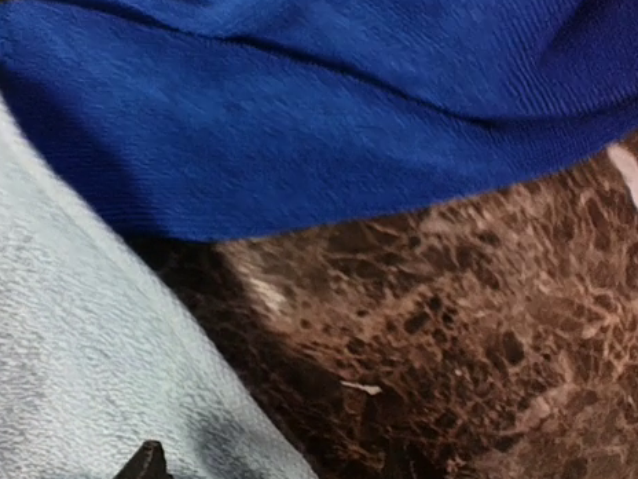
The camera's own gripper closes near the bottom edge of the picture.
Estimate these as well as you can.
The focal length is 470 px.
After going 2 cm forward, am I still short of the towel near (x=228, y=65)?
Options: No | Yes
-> Yes
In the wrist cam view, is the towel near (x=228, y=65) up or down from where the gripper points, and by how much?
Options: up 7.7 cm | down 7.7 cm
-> up 7.7 cm
